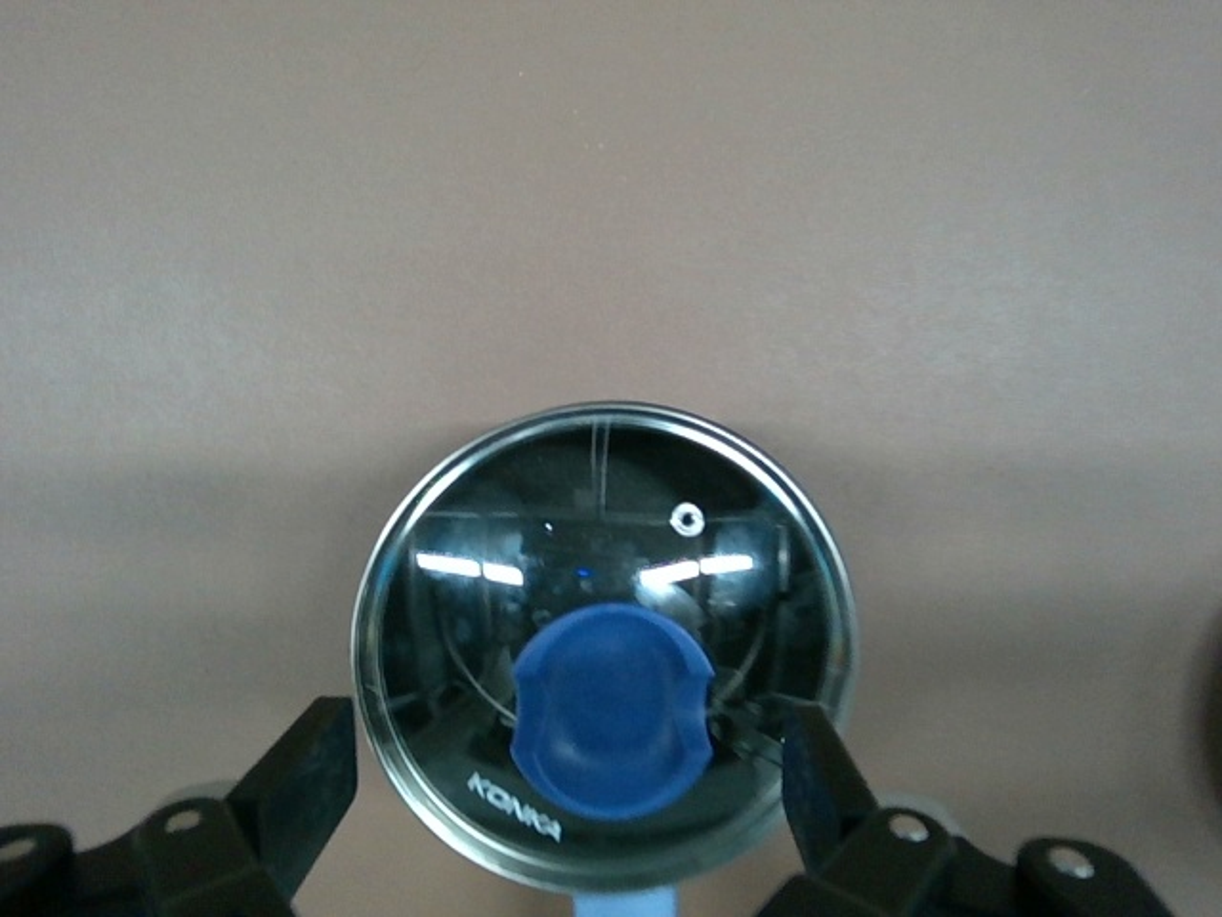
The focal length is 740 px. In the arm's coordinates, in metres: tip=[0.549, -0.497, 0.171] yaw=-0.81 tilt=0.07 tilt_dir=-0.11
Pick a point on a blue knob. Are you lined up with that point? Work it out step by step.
Blue knob: at (613, 679)
Spot straight below the gripper: (572, 686)
Error right in the picture ≈ 0.012 m
Error up in the picture ≈ 0.001 m
Picture right, in the arm's axes = (cos(yaw), sin(yaw)) = (cos(-0.81), sin(-0.81)) = (0.689, -0.724)
Picture up, in the arm's axes = (-sin(yaw), cos(yaw)) = (0.724, 0.689)
Move = error right × picture right + error up × picture up = 0.012 × (0.689, -0.724) + 0.001 × (0.724, 0.689) = (0.009, -0.008) m
Goal = tip + move = (0.549, -0.497) + (0.009, -0.008) = (0.558, -0.505) m
Distance to move = √(0.009² + (-0.008)²) = 0.012 m
Lined up (within 0.02 m)? 0.012 < 0.02, so yes
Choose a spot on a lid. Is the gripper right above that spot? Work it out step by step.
Lid: at (613, 717)
Spot straight below the gripper: (572, 686)
Error right in the picture ≈ 0.012 m
Error up in the picture ≈ -0.010 m
Picture right, in the arm's axes = (cos(yaw), sin(yaw)) = (cos(-0.81), sin(-0.81)) = (0.689, -0.724)
Picture up, in the arm's axes = (-sin(yaw), cos(yaw)) = (0.724, 0.689)
Move = error right × picture right + error up × picture up = 0.012 × (0.689, -0.724) + (-0.010) × (0.724, 0.689) = (0.001, -0.016) m
Goal = tip + move = (0.549, -0.497) + (0.001, -0.016) = (0.550, -0.513) m
Distance to move = √(0.001² + (-0.016)²) = 0.016 m
Lined up (within 0.02 m)? 0.016 < 0.02, so yes
